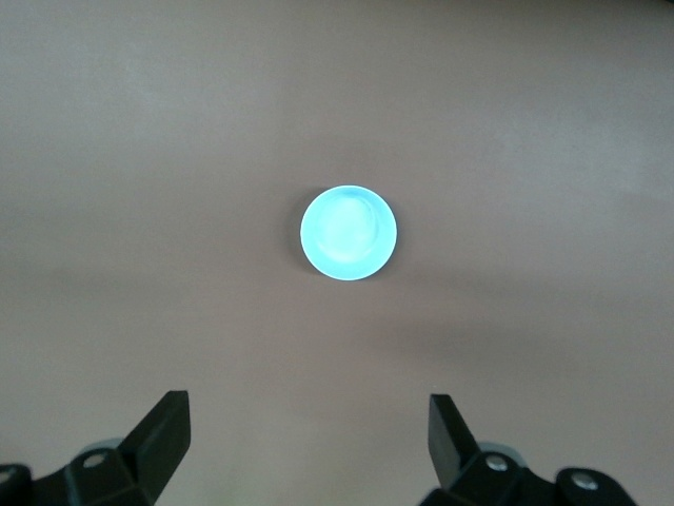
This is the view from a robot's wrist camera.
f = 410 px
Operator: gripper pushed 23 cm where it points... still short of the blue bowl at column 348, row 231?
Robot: Yep
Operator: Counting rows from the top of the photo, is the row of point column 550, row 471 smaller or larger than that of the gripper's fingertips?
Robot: Larger
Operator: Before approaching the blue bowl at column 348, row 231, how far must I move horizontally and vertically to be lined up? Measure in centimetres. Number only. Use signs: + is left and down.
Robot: [-2.6, -4.6]
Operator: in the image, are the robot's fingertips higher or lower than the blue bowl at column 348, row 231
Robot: Lower
